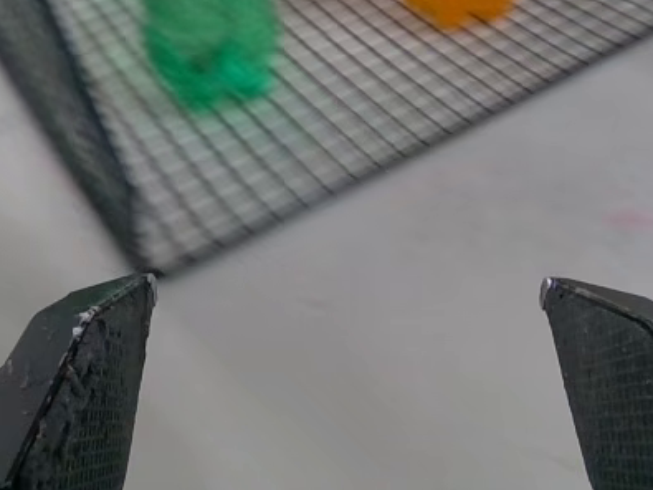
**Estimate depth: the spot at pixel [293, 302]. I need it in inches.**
9.2 inches

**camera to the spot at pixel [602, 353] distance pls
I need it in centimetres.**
8.8 centimetres

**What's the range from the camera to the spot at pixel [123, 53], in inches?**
13.0 inches

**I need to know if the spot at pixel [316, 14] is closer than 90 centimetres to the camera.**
Yes

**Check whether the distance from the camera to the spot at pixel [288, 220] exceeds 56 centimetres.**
No

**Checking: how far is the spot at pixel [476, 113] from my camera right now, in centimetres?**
30.1 centimetres

